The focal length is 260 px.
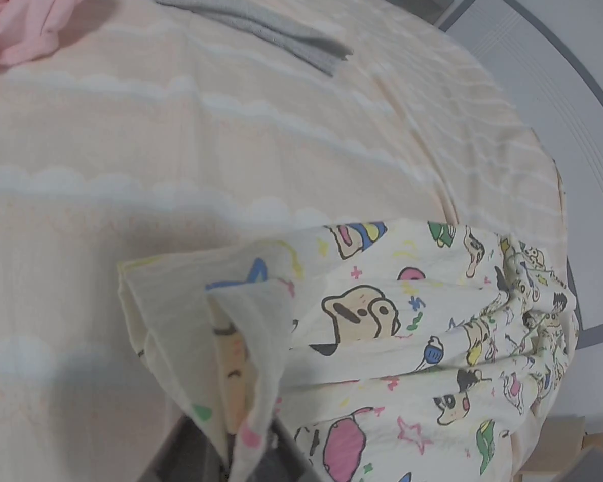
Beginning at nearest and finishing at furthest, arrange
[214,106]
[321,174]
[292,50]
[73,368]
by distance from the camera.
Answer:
[73,368] → [214,106] → [321,174] → [292,50]

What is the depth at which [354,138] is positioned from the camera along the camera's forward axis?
21.7 centimetres

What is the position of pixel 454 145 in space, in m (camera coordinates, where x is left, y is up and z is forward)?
(-0.240, 0.143, 0.380)

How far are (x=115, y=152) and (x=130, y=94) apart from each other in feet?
0.154

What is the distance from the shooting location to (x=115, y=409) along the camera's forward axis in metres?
0.068

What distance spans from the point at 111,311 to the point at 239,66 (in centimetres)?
19.6

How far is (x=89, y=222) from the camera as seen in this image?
8.6cm

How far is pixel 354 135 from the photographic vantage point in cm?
21.9

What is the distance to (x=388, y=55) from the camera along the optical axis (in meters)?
0.426

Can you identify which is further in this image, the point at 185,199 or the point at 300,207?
the point at 300,207

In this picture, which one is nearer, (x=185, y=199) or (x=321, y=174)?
(x=185, y=199)

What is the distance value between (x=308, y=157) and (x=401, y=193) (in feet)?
0.303

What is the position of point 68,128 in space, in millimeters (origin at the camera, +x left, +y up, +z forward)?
(115, 61, 93)

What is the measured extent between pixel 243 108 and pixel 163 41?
3.56 inches

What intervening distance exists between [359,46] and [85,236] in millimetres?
425

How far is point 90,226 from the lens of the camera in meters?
0.086

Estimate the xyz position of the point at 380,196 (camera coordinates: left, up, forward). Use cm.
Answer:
(-6.0, 3.3, 20.1)

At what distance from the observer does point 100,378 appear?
0.069 metres

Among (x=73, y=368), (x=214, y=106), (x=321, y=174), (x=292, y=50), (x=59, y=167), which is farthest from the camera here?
(x=292, y=50)

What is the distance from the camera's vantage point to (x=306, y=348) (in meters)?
0.102

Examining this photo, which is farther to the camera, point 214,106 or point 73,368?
point 214,106

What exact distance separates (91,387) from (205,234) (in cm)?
8.0

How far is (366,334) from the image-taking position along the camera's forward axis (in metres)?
0.115
